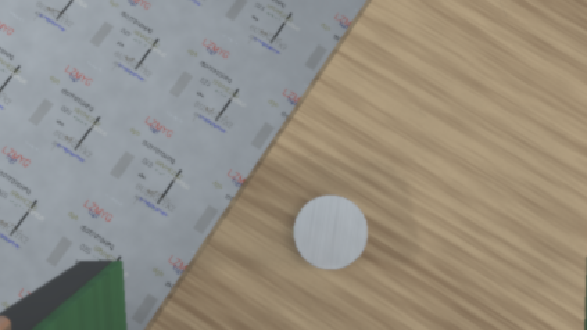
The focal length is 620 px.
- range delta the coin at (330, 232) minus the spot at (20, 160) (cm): -91
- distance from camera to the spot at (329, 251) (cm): 20
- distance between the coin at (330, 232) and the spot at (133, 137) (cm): 96
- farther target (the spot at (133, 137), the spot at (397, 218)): spot at (133, 137)
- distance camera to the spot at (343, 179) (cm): 20
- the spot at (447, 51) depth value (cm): 21
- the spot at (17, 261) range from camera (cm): 108
